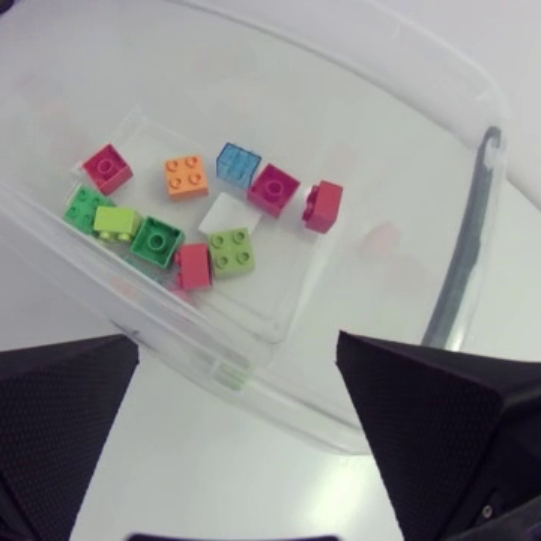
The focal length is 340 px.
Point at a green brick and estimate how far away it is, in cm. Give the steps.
Position in the image: (157, 241)
Opposite edges: (148, 260), (166, 224)
Apparent size = sqrt((166 - 148)^2 + (260 - 224)^2) = 40 px
Real size ≈ 3.2 cm
Depth = focal length * real size / apparent size = 340 * 3.2 / 40 = 27.2 cm
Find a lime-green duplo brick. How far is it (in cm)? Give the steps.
Position in the image: (230, 248)
Opposite edges: (226, 230), (235, 275)
Apparent size = sqrt((235 - 226)^2 + (275 - 230)^2) = 46 px
Real size ≈ 3.4 cm
Depth = focal length * real size / apparent size = 340 * 3.4 / 46 = 25.1 cm
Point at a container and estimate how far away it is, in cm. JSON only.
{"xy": [313, 81], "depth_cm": 42.1}
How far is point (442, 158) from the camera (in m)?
0.404
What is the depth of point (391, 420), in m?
0.073
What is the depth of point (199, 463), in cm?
21.4
